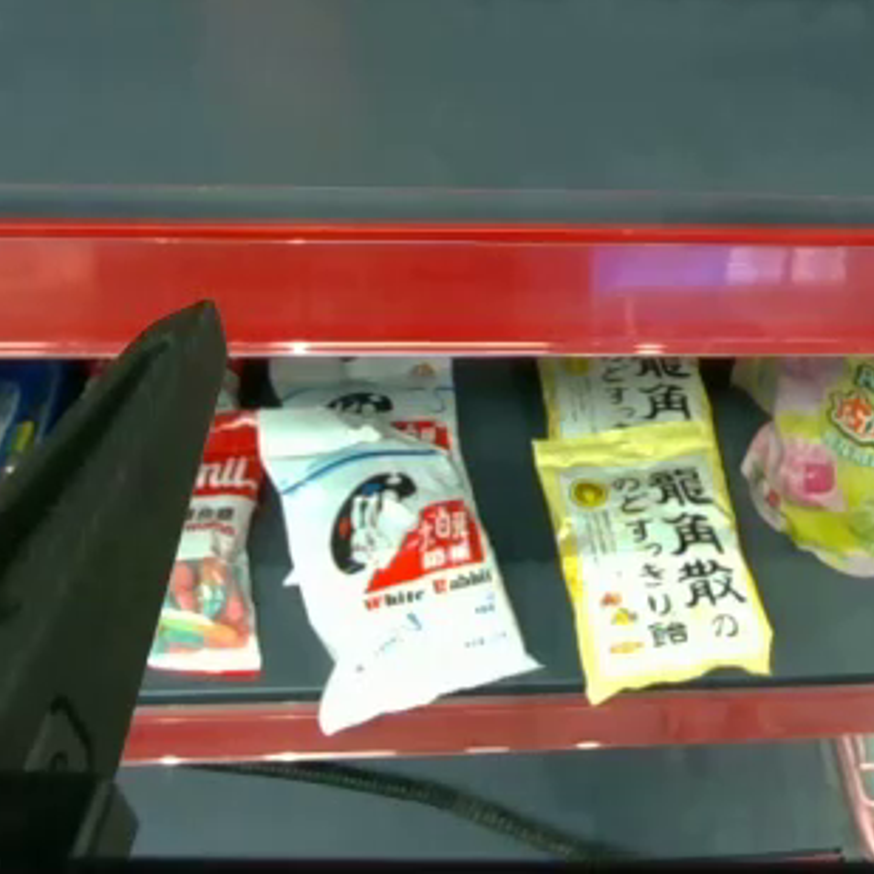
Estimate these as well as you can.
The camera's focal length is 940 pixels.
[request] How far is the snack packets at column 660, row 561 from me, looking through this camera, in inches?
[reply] About 24.2 inches.
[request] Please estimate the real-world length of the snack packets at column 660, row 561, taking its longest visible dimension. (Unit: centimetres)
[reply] About 17.8 centimetres.
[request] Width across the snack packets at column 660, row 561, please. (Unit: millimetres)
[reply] About 120 millimetres.
